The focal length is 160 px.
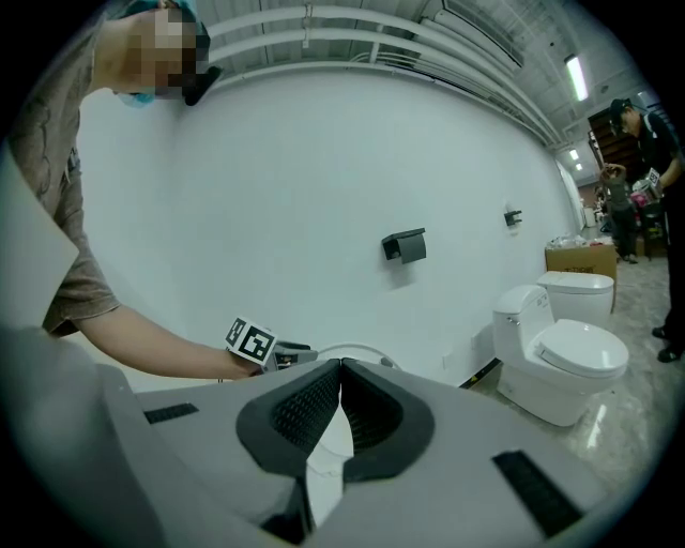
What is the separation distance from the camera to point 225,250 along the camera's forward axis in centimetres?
61.4

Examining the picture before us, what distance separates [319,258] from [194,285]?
23.79 inches

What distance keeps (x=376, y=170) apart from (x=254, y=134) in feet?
2.191

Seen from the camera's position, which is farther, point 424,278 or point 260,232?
point 424,278

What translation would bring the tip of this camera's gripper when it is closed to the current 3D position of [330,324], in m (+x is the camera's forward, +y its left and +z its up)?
(0.571, 0.054, -0.164)

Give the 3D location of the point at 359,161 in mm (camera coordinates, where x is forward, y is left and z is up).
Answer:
(703, -73, 560)

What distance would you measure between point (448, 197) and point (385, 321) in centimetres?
77.7

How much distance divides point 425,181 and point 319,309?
860 mm

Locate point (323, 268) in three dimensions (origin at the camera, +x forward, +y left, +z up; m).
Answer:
(0.676, 0.086, 0.027)

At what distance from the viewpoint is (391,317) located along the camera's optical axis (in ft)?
2.356

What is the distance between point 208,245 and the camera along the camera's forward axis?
0.600m

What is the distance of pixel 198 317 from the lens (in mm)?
590

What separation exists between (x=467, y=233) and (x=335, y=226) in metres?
0.764

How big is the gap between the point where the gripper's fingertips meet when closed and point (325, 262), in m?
0.584

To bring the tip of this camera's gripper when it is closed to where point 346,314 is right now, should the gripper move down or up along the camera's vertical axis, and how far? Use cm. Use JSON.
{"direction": "down", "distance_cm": 11.9}

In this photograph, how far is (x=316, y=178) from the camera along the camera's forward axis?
26.42 inches

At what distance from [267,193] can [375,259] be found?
0.569 m

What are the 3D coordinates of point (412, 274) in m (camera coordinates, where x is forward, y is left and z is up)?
(0.736, -0.324, 0.000)

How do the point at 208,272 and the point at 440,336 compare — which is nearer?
the point at 208,272

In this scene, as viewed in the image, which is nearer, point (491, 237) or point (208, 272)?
point (208, 272)

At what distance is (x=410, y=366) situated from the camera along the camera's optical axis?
734 mm

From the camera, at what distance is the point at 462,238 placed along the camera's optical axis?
79.3cm

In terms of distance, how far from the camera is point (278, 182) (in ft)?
2.117

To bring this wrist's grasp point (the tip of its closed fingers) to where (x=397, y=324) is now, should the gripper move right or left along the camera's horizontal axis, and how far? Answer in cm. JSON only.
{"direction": "right", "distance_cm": 25.7}

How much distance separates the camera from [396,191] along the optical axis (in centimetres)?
73.0
